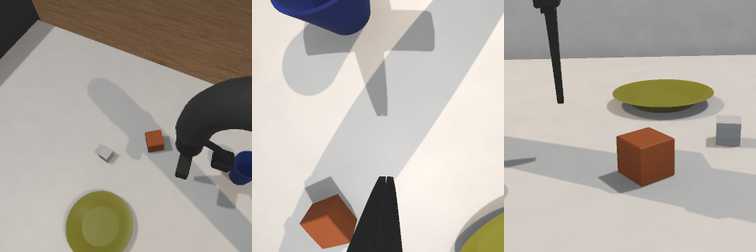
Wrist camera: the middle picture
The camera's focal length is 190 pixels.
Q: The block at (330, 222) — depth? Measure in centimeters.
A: 18.1 centimeters.
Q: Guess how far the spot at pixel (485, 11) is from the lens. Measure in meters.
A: 0.157 meters.
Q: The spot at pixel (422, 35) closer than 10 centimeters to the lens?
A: No.
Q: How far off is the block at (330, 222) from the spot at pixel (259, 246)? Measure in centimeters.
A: 27.1 centimeters.
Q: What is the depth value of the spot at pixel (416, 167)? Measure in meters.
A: 0.205 meters.
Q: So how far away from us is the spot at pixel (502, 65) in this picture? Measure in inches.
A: 6.6 inches.
